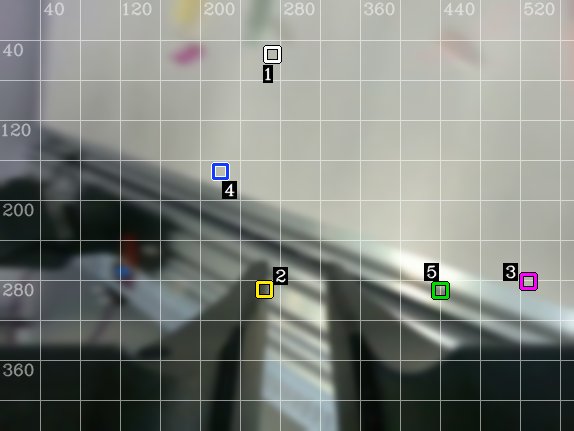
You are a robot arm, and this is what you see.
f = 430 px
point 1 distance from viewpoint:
15 inches
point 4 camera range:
17 inches
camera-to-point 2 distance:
5 inches
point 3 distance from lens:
10 inches
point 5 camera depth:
11 inches
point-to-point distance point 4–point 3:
11 inches
